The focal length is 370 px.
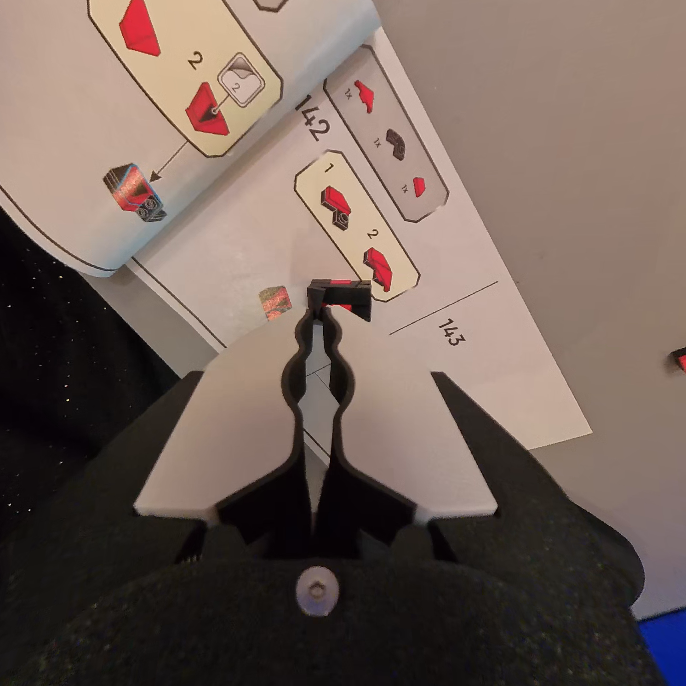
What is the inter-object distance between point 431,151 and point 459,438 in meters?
0.090

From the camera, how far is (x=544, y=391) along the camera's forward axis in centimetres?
16.7

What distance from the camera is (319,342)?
16.5cm

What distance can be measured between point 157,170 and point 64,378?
0.482 ft

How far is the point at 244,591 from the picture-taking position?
5.0 centimetres

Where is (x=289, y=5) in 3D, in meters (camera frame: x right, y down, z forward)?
(-0.013, -0.079, 0.085)

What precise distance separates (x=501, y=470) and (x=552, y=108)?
105mm

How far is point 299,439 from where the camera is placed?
7.7 centimetres

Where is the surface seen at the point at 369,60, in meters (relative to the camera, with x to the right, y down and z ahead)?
(0.008, -0.082, 0.106)

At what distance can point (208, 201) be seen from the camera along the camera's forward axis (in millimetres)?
133

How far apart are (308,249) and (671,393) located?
0.161 meters

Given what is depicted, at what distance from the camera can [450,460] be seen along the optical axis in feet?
0.244

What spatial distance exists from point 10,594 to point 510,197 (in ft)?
0.499

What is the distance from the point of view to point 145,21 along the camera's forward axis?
89mm

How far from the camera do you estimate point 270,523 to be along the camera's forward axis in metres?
0.075

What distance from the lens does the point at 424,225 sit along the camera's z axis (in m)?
0.132

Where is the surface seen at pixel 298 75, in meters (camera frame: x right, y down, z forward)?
(-0.012, -0.071, 0.096)
